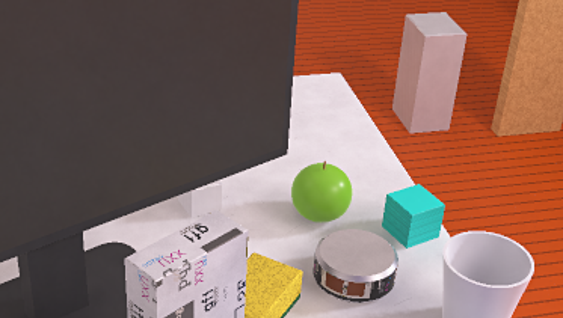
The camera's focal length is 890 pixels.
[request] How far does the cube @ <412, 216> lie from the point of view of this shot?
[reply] 95.7 cm
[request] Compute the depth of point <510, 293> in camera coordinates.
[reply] 81.3 cm
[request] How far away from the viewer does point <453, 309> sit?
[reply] 84.7 cm
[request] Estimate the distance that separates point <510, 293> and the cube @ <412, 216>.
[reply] 17.0 cm
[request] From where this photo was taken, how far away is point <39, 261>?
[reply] 79.5 cm
